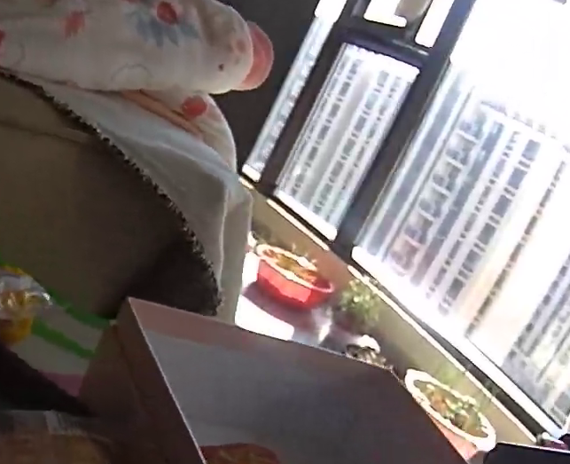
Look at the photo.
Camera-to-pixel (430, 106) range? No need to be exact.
285 cm
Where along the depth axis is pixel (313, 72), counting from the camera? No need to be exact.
343 cm
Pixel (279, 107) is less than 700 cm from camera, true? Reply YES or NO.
YES
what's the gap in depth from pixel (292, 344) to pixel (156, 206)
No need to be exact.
6 cm
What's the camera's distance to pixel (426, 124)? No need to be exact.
288 cm
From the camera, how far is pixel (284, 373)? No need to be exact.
40 cm
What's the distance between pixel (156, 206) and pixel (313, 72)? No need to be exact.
309 cm
